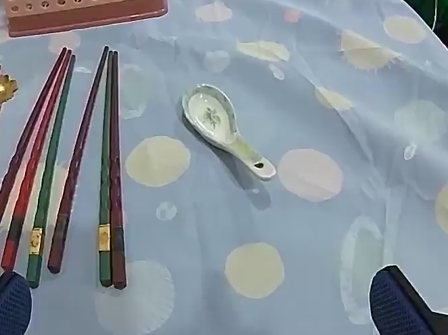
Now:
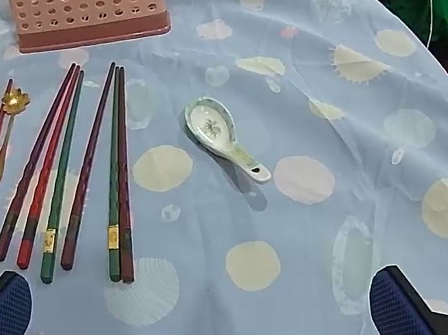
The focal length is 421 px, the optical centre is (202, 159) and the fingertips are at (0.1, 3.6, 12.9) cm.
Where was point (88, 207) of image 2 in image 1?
[77, 204]
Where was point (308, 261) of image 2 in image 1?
[314, 264]
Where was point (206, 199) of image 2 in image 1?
[205, 196]
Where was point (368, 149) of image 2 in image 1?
[379, 143]
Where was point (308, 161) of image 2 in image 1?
[315, 154]
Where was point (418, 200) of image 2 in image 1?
[432, 199]
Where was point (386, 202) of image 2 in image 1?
[399, 201]
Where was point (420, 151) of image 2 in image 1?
[433, 146]
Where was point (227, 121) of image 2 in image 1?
[227, 111]
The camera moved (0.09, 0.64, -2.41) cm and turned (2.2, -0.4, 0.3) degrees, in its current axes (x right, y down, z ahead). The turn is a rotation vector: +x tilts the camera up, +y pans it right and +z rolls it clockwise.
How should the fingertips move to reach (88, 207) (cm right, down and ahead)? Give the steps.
In image 1: (77, 204)
Lens distortion: small
Corrected for the turn = (77, 204) rotated by (-2.2, 0.4, -0.3) degrees = (80, 221)
Disparity in y = 221 − 207 = 14 px
Pixels from centre = 221 − 159 = 62 px
Depth = (focal length × move down − pixels from centre × move ahead) / disparity = (421 × 0.64 − 62 × (-2.41)) / 14 = (269.44 − (-149.42)) / 14 = 418.86 / 14 = 29.9 cm
Right of the camera ≈ -8.4 cm
Down from the camera ≈ 3.5 cm
Offset = (right, down, depth) − fingertips = (-8.4, 3.5, 29.9) − (0.1, 3.6, 12.9) = (-8.5, -0.1, 17.0) cm
Between the fingers? no
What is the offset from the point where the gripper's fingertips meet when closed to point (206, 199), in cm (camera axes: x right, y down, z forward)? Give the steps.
In image 1: (205, 196)
Lens distortion: small
Corrected for the turn = (205, 196) rotated by (-2.2, 0.4, -0.3) degrees = (208, 212)
Disparity in y = 212 − 199 = 13 px
Pixels from centre = 212 − 159 = 53 px
Depth = (focal length × move down − pixels from centre × move ahead) / disparity = (421 × 0.64 − 53 × (-2.41)) / 13 = (269.44 − (-127.73)) / 13 = 397.17 / 13 = 30.6 cm
Right of the camera = (x − centre x) × depth / focal length = (206 − 202) × 30.6 / 421 = 0.3 cm
Down from the camera = (y − centre y) × depth / focal length = (199 − 159) × 30.6 / 421 = 2.9 cm
Offset = (right, down, depth) − fingertips = (0.3, 2.9, 30.6) − (0.1, 3.6, 12.9) = (0.2, -0.7, 17.7) cm
Between the fingers? no
